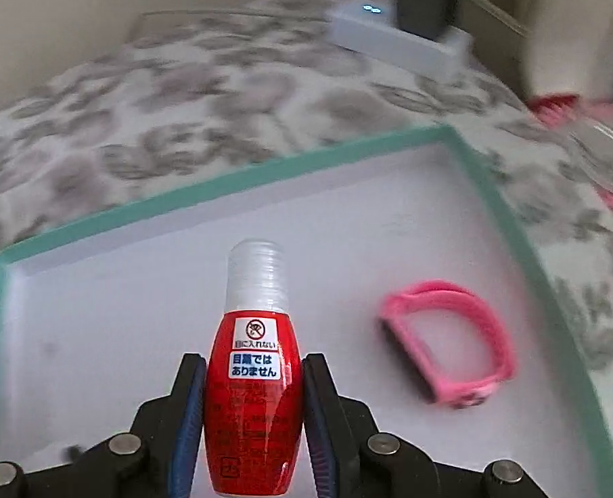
### which one is more distant the tray at pixel column 498, row 199 or the small red bottle at pixel column 253, row 409
the tray

### Find the distance between the pink wristband at pixel column 448, row 345 and the camera.
18.7 cm

### How far off is pixel column 51, row 81 from the tray at pixel column 498, row 199?
45.0 cm

### How far does the pink wristband at pixel column 448, row 345 sit from pixel column 455, row 102?
18.4 cm

### What's the camera depth reading for pixel column 210, row 321?
20.6 cm

### how much farther is pixel column 51, row 81 compared to pixel column 252, row 429
27.6 cm

### Compute the depth of pixel column 99, row 137 in camera coordinates.
30.2 cm

### I'd like the distance from the camera to pixel column 331, row 316.
20.2 cm

